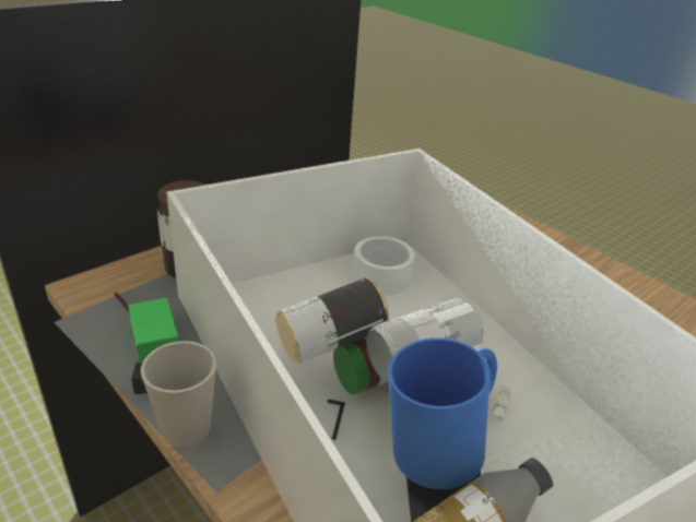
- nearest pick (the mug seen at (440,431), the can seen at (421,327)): the mug
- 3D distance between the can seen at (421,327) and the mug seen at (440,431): 171 mm
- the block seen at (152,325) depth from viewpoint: 779 mm
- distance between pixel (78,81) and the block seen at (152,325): 477 mm
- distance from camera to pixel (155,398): 616 mm
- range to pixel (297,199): 889 mm
